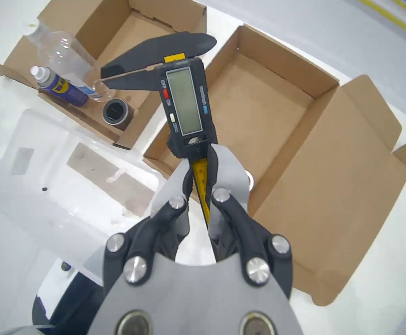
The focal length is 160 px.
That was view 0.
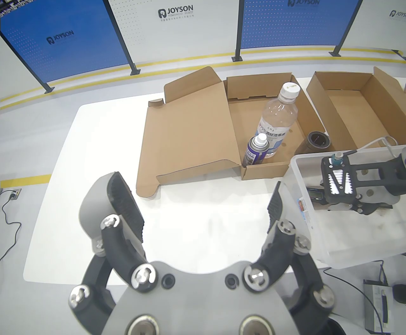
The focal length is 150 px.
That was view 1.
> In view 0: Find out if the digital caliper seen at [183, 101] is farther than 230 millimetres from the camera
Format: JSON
{"value": false}
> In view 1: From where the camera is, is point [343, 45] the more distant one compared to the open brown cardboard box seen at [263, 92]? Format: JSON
{"value": true}
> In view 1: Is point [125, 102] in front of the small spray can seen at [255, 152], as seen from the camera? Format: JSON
{"value": false}
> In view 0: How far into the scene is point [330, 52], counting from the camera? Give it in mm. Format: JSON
{"value_mm": 1208}
